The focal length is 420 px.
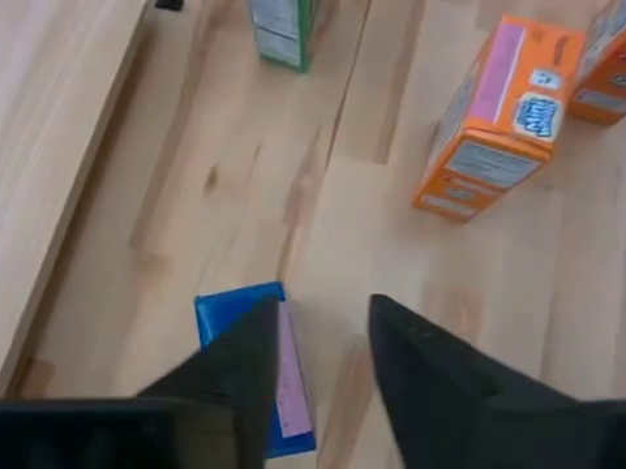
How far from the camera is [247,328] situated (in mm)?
85

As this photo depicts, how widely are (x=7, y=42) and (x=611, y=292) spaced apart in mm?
473

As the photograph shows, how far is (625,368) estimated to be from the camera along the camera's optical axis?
11.54 inches

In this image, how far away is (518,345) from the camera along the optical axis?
0.296 meters

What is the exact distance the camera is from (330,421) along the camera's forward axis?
284 mm

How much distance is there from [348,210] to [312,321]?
8.6 centimetres

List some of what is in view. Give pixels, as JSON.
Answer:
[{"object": "blue box", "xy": [291, 377]}]

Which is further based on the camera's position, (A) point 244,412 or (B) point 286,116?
(B) point 286,116

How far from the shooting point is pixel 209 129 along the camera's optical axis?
33.3cm

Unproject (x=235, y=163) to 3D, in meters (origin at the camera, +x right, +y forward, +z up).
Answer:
(-0.061, 0.327, 0.055)

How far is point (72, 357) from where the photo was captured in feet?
0.959

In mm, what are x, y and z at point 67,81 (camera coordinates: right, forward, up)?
(-178, 293, 111)

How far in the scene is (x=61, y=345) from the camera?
294 millimetres

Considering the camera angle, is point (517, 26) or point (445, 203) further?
point (445, 203)

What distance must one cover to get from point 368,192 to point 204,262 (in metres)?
0.134

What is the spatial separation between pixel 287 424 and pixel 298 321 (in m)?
0.128

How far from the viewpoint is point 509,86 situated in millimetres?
207

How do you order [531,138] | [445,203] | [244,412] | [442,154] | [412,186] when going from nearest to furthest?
1. [244,412]
2. [531,138]
3. [442,154]
4. [445,203]
5. [412,186]
